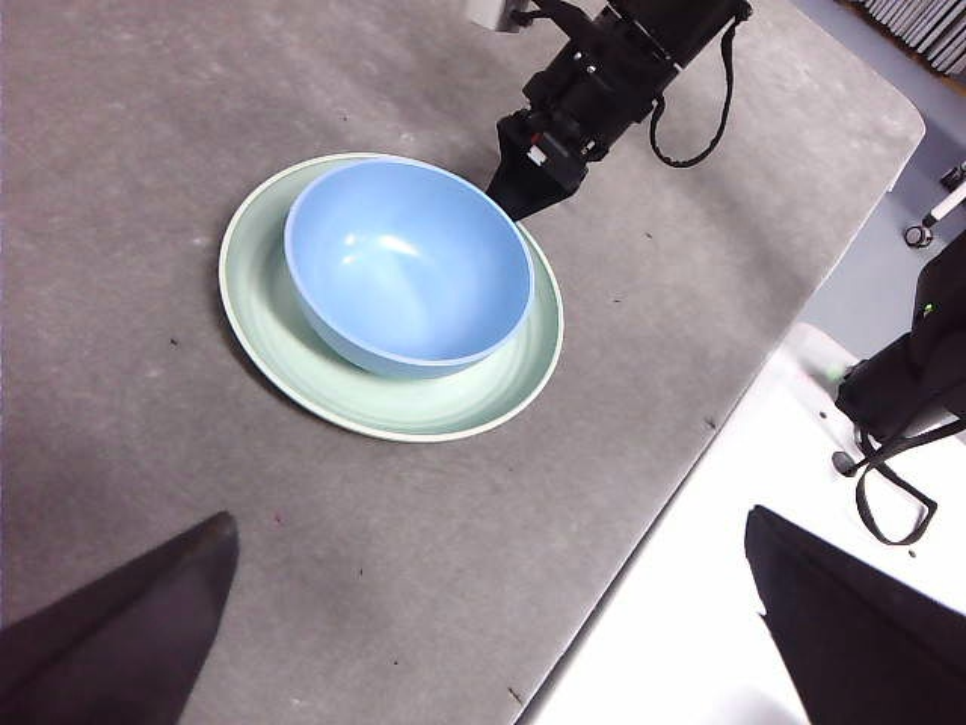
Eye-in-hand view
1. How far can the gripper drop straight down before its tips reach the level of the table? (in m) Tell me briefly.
I'd estimate 0.227 metres.
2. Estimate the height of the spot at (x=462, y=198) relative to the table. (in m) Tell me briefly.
It's 0.049 metres up.
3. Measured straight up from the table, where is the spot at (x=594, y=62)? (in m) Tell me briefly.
Its height is 0.133 metres.
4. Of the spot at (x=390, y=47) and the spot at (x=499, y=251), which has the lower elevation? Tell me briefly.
The spot at (x=390, y=47) is lower.
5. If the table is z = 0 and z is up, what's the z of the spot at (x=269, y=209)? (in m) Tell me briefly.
Its height is 0.017 metres.
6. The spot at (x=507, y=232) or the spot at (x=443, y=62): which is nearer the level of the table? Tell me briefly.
It's the spot at (x=443, y=62).
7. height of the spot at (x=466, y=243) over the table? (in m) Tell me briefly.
It's 0.030 metres up.
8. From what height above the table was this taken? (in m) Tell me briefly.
The camera is at 0.339 metres.
